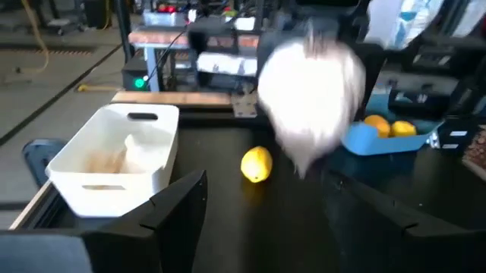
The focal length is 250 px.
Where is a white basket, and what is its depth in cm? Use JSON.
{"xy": [100, 194], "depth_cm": 31.8}
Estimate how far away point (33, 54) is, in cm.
354.3
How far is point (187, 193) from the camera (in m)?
0.08
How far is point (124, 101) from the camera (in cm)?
64.2
